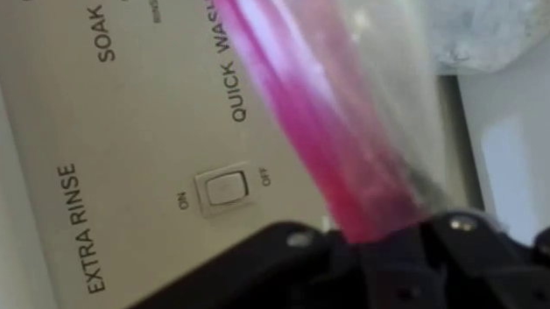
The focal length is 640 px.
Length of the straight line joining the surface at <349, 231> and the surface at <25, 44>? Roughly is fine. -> Around 14 centimetres, point to point.
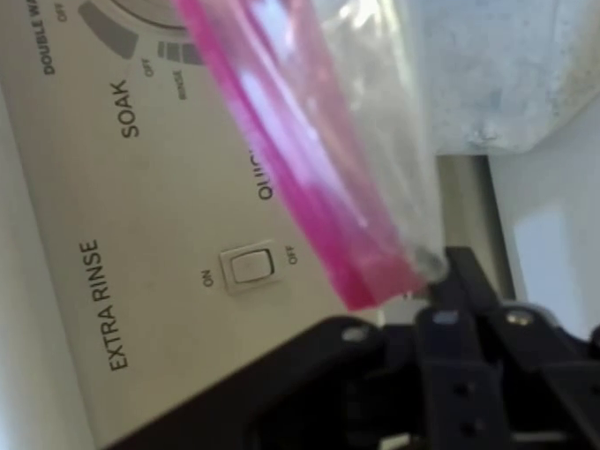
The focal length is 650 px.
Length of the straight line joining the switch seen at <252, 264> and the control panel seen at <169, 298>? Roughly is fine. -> Around 3 centimetres, point to point.
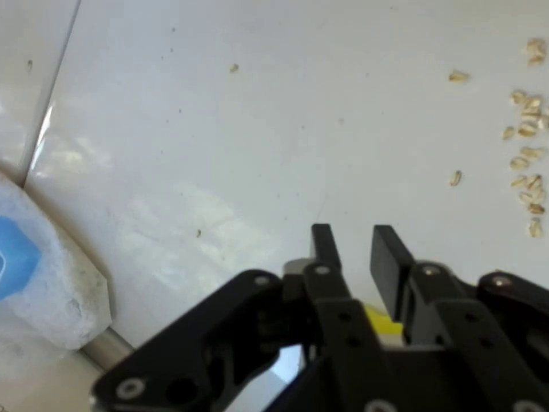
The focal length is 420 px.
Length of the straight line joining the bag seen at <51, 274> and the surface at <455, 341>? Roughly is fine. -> Around 38 centimetres, point to point.
